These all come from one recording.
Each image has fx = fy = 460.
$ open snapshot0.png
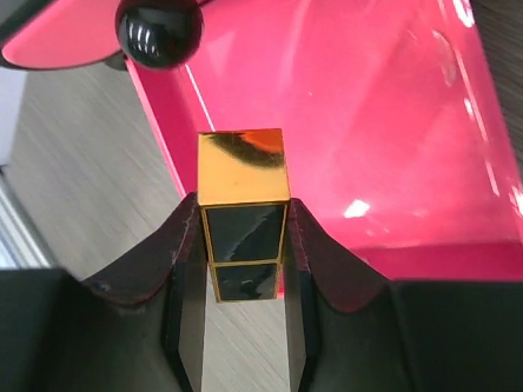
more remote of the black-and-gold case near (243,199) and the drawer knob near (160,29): drawer knob
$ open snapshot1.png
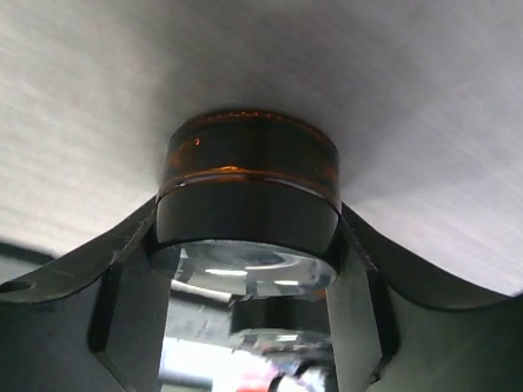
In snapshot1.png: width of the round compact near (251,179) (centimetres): 4.4
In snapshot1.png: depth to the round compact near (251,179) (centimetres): 10.0
